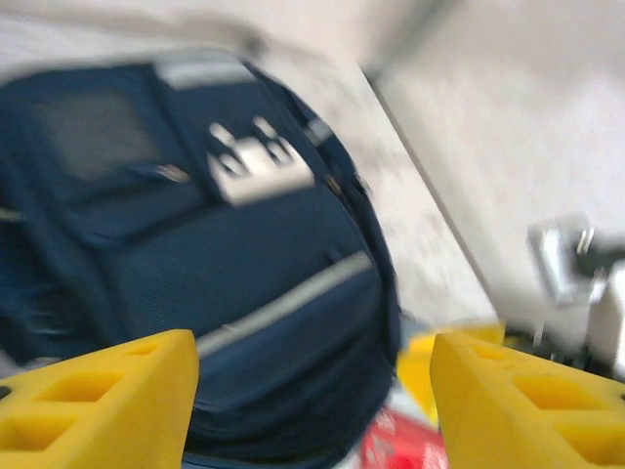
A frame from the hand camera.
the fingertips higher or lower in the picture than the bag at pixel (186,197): lower
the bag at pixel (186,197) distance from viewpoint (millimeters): 356
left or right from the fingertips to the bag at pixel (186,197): left
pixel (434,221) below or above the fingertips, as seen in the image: above
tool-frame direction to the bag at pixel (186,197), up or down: down
